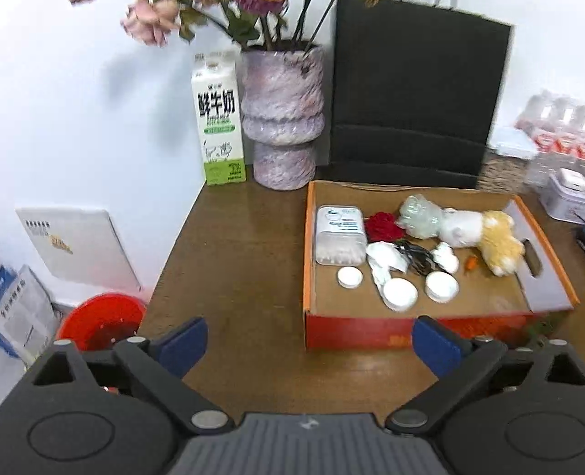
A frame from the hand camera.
Euclidean the surface at (113, 83)–the surface at (292, 356) (centimetres)	62.6
Euclidean the surface at (335, 103)–the surface at (199, 289) (centimetres)	32.5
Euclidean the surface at (438, 317)–the surface at (543, 319) (centimetres)	14.4
